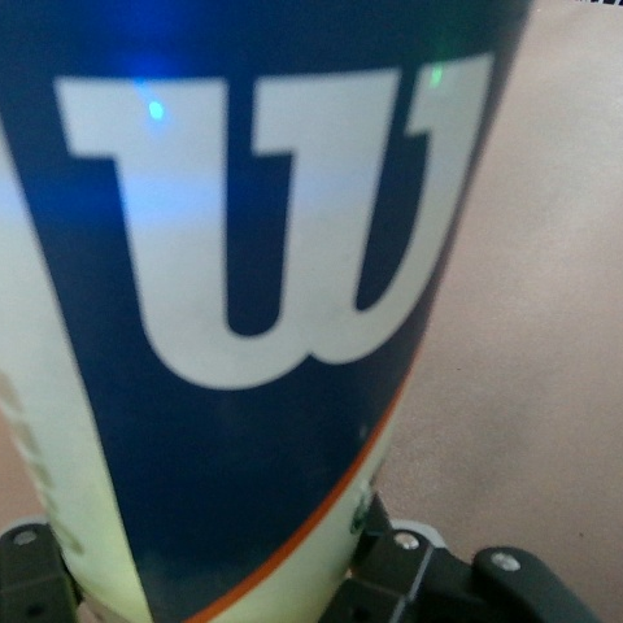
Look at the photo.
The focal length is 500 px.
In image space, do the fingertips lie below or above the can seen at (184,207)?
below
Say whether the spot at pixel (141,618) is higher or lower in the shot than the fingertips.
lower
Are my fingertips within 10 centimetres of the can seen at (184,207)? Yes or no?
no
